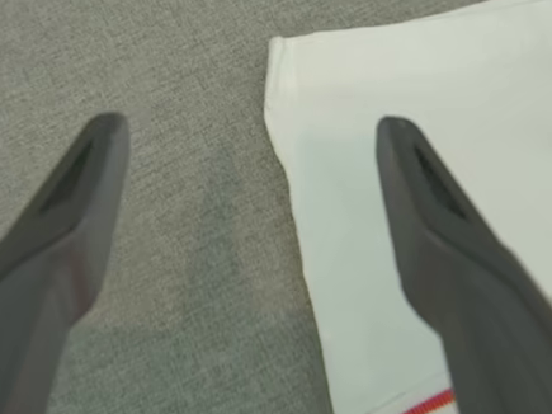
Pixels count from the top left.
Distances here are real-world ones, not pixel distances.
Length of the straight line joining point (517, 376) and point (307, 219)? A rough figure will do. Tell me briefly. -> It's about 0.13 m.
Length of the straight line joining point (60, 34) and point (496, 399)? A rough figure will do. Tell me briefly. -> It's about 0.19 m.
Length of the straight line joining point (269, 389) and point (71, 50)? A rough figure will do. Tell me briefly. -> It's about 0.13 m.
in the picture how much farther away point (269, 389) is than point (496, 399)
A rough figure will do. Tell me briefly. -> My estimate is 0.12 m.
Say which is nearer to the lens: point (517, 376) or point (465, 127). Tell me briefly. -> The closer one is point (517, 376).
Distance of point (307, 219) from the lens? A rough figure will do. Tell me briefly. -> The depth is 0.19 m.
Can you tell how far point (71, 50) is from the camera? A rough figure will do. Tell me briefly. -> Roughly 0.21 m from the viewpoint.
Please report the distance between the lens and point (60, 34). A rough figure will do. Tell me briefly. -> 0.21 m from the camera.
